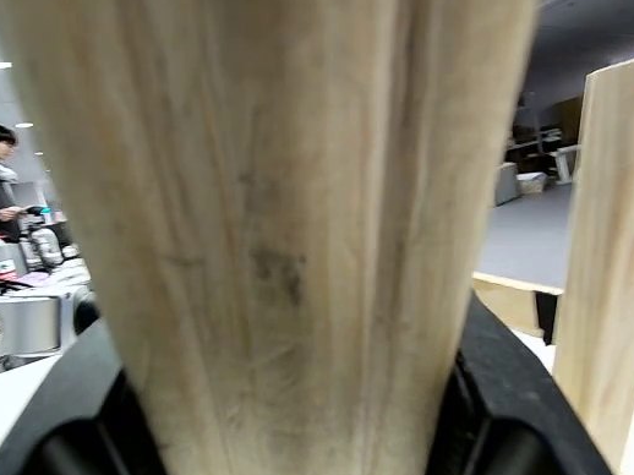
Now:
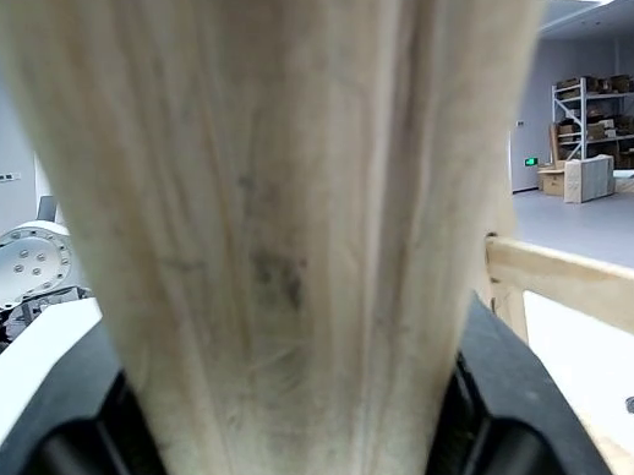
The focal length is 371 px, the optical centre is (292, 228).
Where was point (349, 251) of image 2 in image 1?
moved
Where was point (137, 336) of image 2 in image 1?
on the gripper
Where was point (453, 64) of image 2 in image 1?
moved
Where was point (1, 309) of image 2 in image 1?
out of view
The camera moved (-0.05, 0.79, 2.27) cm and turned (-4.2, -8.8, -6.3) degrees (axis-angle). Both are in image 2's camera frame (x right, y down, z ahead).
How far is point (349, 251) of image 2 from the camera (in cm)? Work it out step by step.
Match in image 1: it moved, so can't triangulate
Estimated depth ≈ 5.0 cm
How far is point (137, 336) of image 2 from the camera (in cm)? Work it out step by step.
Match in image 1: it moves with the camera, so can't triangulate
Estimated depth ≈ 5.5 cm
